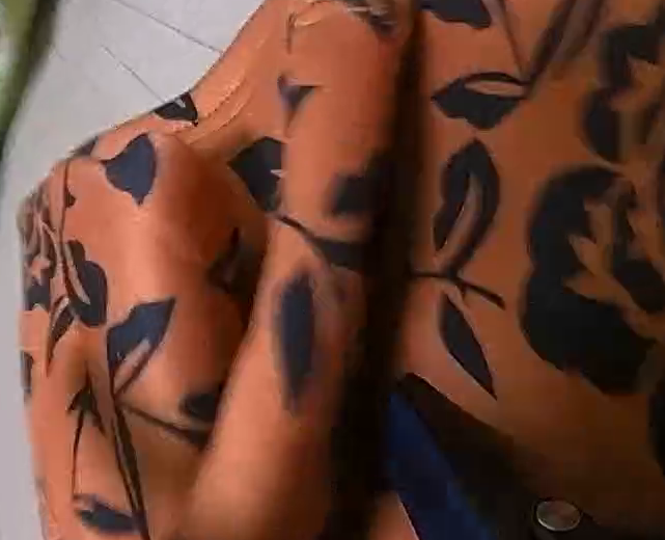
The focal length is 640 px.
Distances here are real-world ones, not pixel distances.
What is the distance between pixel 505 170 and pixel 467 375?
1.31 inches

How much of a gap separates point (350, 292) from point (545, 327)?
0.033m

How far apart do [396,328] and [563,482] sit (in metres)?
0.041

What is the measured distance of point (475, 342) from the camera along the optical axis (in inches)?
4.15

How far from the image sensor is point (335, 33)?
113mm

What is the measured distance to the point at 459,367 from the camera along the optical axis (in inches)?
4.21

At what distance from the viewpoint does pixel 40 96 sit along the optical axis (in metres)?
0.514

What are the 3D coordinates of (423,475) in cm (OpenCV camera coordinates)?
(1.5, 3.1, 9.5)

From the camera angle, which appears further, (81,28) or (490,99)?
(81,28)

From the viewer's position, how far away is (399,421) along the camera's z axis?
0.342 ft

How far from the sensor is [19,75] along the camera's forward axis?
1.567 ft

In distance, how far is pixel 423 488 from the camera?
9.5cm

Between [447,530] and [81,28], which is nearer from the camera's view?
[447,530]

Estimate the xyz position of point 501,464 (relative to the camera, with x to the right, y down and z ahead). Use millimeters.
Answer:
(25, 28, 90)

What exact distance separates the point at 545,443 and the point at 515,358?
14mm

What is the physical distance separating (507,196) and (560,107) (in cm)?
1.7

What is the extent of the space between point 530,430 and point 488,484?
0.015 metres

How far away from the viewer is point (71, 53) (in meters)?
0.459

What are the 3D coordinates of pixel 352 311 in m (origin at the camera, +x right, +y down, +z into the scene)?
(0.003, 0.007, 0.109)

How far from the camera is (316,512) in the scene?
10.6 centimetres
